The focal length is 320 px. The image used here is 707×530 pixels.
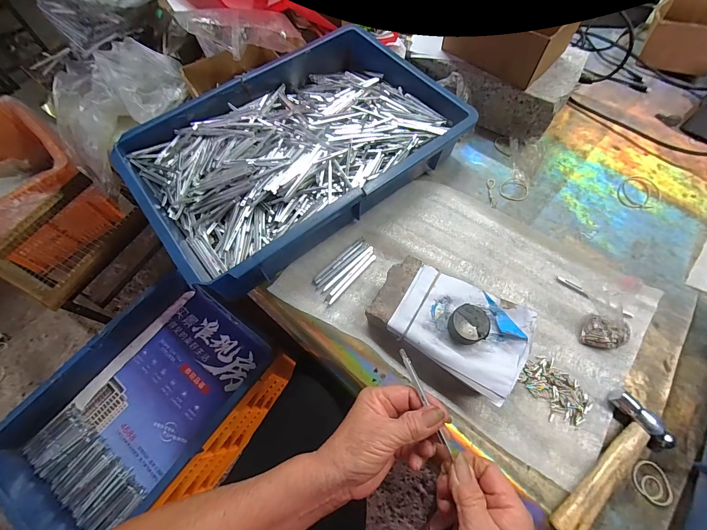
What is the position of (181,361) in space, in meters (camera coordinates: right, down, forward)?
(-0.337, 0.189, 0.626)

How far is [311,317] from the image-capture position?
15.43 inches

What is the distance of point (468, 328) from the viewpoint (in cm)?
32.4

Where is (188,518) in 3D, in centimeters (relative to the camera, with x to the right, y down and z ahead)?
(-12.8, 19.6, 24.7)

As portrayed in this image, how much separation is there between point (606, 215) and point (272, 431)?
54.8 centimetres

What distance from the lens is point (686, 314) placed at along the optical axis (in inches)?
15.06

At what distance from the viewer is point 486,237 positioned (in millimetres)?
423

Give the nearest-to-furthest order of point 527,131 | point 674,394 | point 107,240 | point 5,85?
point 674,394
point 527,131
point 107,240
point 5,85

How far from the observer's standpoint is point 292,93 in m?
0.497

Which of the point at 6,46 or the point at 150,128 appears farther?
the point at 6,46

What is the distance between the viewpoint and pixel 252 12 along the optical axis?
50.1 centimetres

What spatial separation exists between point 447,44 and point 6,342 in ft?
4.187

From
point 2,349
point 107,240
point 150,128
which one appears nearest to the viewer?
point 150,128

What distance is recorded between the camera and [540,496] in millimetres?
314

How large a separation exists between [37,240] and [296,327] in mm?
887

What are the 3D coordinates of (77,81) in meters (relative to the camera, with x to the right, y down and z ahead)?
(-0.484, -0.322, 0.558)

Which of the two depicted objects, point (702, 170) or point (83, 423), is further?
point (83, 423)

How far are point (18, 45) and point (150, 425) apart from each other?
1.606 metres

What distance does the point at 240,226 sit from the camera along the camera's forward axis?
419 millimetres

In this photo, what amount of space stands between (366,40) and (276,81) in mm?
155

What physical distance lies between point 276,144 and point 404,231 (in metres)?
0.217

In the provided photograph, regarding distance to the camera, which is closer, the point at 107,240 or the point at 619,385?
the point at 619,385

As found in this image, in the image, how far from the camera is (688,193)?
45.5 cm
